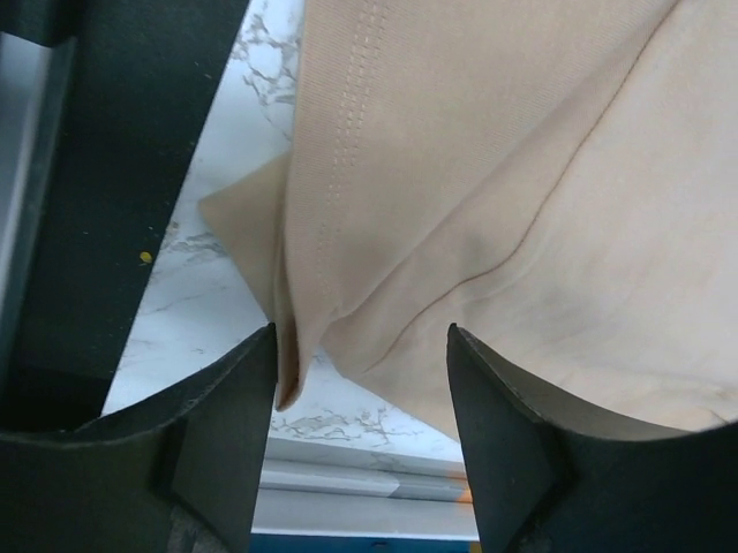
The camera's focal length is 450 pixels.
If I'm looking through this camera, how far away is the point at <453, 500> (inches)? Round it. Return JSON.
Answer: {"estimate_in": 10}
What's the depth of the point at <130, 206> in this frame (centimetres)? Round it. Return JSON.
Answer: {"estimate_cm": 15}
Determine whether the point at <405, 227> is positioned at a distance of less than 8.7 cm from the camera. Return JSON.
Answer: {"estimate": false}
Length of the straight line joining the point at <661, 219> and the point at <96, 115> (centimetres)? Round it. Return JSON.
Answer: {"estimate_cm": 21}
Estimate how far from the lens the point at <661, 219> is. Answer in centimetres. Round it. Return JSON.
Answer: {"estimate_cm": 18}
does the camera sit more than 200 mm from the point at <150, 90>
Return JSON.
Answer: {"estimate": false}
